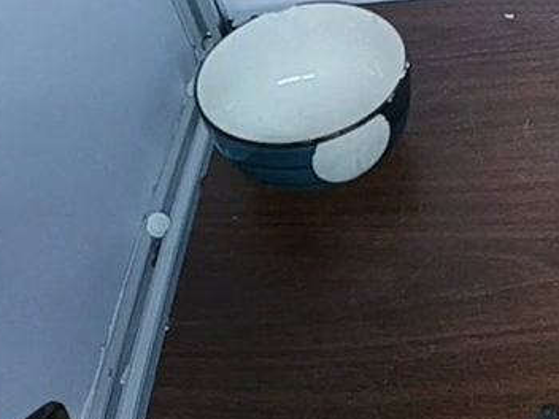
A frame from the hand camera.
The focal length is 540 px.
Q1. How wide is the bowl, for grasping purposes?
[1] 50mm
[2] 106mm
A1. 2

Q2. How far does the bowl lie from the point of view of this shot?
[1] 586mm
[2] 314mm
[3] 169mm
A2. 2

